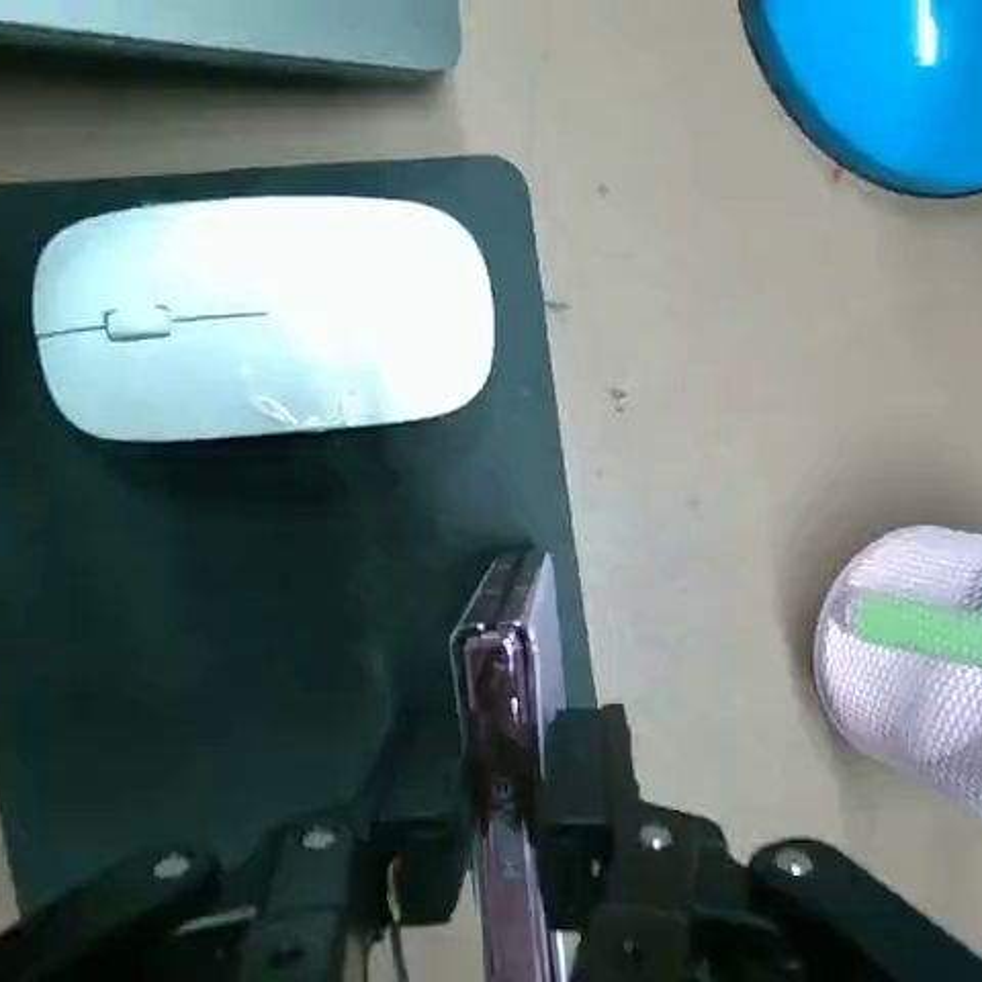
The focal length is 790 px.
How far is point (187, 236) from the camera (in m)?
0.186
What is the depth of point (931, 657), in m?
0.211
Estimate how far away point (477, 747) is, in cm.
13.2
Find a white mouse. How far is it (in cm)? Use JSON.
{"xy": [236, 316], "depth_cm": 18.8}
